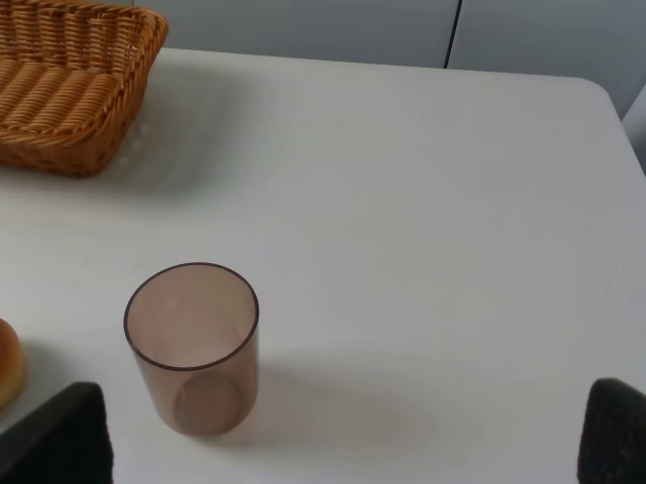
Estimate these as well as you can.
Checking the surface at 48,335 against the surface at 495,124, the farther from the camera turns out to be the surface at 495,124.
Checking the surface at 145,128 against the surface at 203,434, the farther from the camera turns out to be the surface at 145,128.
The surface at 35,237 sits 18.2 inches from the camera.
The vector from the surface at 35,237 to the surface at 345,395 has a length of 10.4 inches.
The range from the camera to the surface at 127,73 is 19.5 inches.
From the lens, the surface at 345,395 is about 15.4 inches away.
